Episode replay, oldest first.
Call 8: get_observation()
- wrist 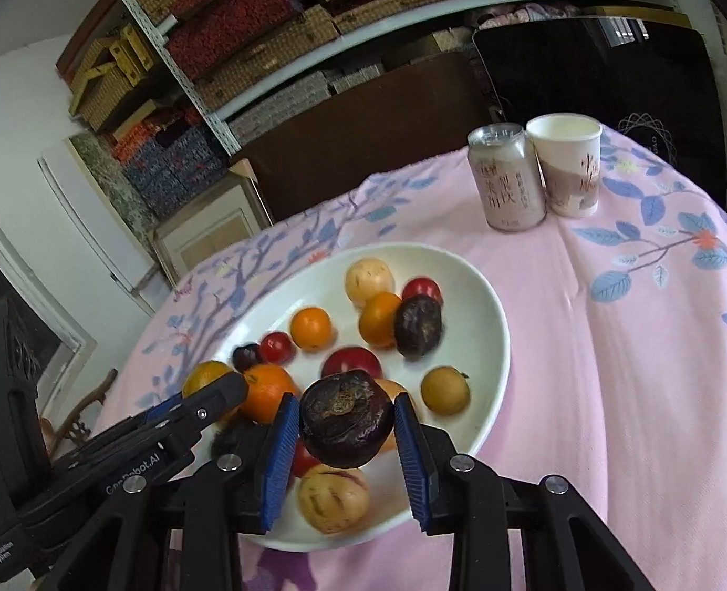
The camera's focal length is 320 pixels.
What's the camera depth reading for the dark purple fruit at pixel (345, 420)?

I'd estimate 111 mm.

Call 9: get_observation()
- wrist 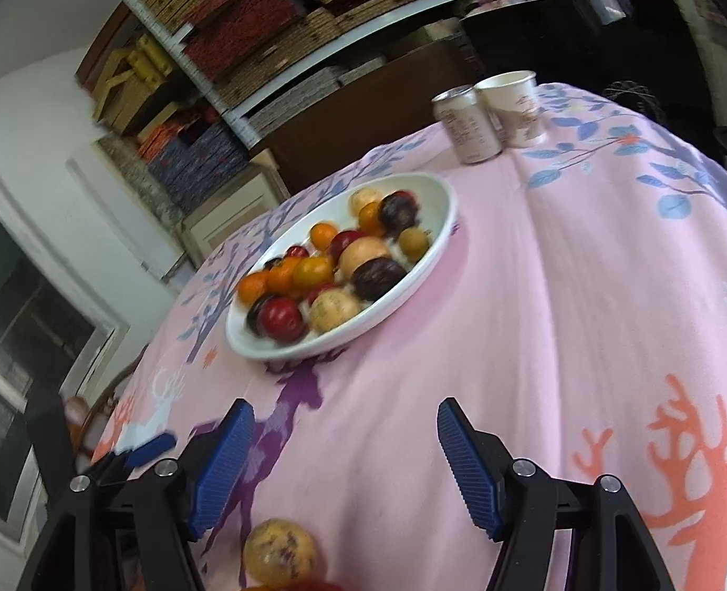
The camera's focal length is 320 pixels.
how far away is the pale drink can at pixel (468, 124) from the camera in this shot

Looks like 324 mm.

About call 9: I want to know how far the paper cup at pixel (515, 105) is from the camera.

Roughly 285 mm.

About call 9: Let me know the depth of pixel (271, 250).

Around 402 mm.

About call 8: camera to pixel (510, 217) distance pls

Estimated at 272 mm.

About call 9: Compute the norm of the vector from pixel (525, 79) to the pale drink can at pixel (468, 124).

My estimate is 91 mm.

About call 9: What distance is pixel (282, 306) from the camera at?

Somewhere near 260 mm.

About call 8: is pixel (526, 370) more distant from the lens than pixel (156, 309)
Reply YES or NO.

NO

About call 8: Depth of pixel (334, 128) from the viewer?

Depth: 962 mm.

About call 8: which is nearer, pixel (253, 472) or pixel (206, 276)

It's pixel (253, 472).

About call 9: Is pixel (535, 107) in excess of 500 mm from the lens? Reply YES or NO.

NO

